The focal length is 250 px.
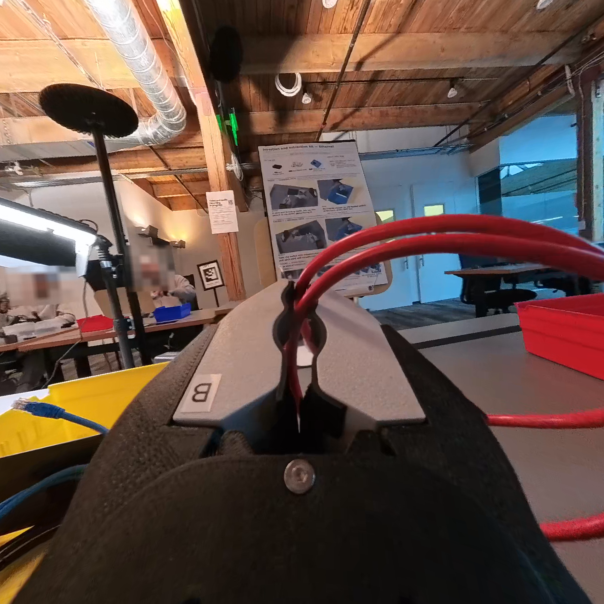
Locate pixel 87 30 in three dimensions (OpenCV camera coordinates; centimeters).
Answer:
(-202.7, -256.2, 239.6)

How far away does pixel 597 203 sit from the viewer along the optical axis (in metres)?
3.362

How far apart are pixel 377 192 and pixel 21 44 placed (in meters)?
4.841

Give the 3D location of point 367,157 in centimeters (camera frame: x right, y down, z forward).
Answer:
(123.3, -269.9, 474.2)

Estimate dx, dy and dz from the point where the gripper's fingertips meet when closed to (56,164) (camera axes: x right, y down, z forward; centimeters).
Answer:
(-387.3, -214.9, 385.0)

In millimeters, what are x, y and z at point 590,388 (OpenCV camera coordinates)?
(421, 126, 370)

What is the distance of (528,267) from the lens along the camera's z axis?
2.082 m

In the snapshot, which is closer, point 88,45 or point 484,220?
point 484,220

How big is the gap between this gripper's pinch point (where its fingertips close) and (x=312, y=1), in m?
3.644

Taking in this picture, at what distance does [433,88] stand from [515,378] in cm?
507.3

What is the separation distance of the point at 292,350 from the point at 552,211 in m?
6.784

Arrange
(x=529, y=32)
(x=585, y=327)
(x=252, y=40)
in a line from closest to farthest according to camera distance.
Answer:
(x=585, y=327)
(x=252, y=40)
(x=529, y=32)

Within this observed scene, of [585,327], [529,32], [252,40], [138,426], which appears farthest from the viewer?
[529,32]

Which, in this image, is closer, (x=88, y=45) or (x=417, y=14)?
(x=88, y=45)

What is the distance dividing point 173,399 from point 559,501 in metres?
0.322

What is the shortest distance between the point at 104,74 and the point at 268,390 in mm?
3860

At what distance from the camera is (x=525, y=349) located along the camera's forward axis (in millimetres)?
535

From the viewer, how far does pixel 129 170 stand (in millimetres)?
4352

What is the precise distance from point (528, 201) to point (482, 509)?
21.520 feet

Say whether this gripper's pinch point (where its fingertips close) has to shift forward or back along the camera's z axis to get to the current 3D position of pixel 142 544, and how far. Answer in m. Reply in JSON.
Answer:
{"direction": "back", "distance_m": 0.102}

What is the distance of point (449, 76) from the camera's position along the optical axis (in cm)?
365.3

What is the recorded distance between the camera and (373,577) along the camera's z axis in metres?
0.038

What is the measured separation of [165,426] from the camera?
62 mm

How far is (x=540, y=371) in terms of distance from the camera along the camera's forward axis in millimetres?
436

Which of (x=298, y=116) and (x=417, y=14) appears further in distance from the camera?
(x=298, y=116)

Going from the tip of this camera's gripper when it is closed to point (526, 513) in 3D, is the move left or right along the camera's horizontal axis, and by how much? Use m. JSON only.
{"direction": "right", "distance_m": 0.043}

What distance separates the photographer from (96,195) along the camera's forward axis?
4.233m
